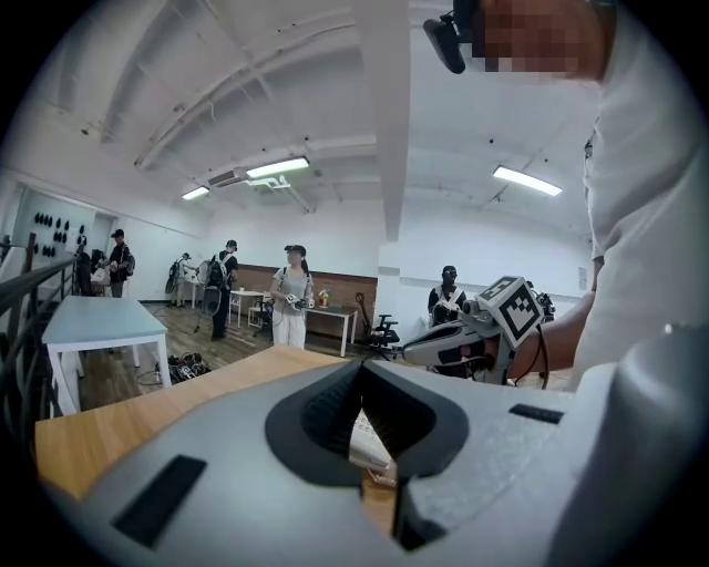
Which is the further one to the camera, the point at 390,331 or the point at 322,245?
the point at 322,245

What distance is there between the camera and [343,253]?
3.501m

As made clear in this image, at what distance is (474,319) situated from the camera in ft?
0.680

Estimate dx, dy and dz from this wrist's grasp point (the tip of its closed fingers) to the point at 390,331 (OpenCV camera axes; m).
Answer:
(0.561, 0.840, 2.672)

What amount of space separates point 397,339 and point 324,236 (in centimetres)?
258.8

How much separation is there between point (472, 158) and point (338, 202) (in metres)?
2.774

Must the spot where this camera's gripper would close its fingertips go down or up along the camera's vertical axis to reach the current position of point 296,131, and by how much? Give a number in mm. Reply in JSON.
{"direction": "up", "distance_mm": 2350}

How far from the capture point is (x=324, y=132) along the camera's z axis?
6.575ft

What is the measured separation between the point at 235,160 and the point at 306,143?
165.7 centimetres

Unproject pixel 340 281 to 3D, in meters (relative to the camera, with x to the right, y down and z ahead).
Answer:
(-0.354, 0.037, 3.486)

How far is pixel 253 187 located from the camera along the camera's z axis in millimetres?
2892

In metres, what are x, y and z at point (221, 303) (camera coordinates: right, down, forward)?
(-2.321, 0.408, 2.367)

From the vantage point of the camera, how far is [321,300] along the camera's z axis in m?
3.083

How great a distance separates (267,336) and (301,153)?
11.321 feet

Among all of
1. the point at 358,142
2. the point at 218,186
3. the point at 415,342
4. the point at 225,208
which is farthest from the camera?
the point at 225,208

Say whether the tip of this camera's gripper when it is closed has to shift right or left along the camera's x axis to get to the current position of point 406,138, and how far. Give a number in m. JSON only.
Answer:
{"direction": "right", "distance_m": 0.308}

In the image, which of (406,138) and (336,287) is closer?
(406,138)

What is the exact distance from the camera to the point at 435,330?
24.1 centimetres

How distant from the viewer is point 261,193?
338.1 cm

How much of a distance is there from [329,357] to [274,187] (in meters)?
2.972

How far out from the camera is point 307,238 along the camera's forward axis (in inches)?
144.43

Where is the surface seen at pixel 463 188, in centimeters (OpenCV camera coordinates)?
(205.1, -177.0, 268.0)

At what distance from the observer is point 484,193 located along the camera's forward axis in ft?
8.589

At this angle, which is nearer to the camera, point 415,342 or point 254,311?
point 415,342

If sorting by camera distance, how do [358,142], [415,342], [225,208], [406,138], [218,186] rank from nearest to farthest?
[415,342]
[406,138]
[358,142]
[218,186]
[225,208]

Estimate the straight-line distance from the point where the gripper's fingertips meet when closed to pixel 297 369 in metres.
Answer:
0.772

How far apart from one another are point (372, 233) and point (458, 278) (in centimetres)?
195.6
